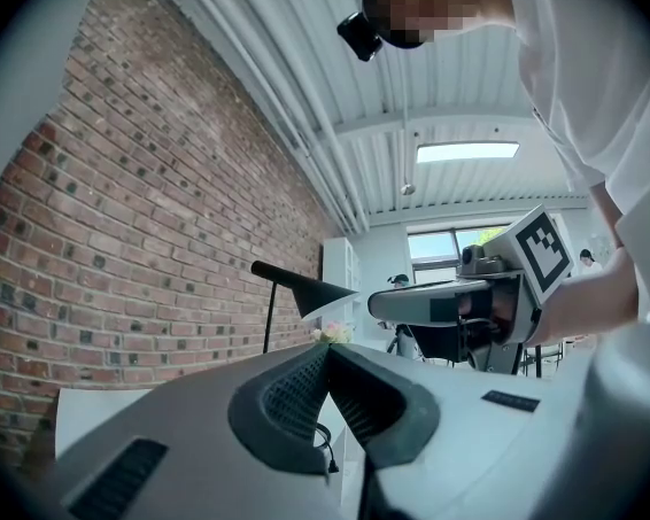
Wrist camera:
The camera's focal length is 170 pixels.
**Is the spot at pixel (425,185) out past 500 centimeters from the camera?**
no

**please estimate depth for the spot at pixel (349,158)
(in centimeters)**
That's 202.4 centimeters.

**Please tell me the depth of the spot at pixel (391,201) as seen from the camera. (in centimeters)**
281.9 centimeters, roughly.

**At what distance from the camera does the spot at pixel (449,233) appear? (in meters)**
I'd estimate 2.919 meters.

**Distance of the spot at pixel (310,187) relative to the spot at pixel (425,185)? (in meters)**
Approximately 1.820 meters.

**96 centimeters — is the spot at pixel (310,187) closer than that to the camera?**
no

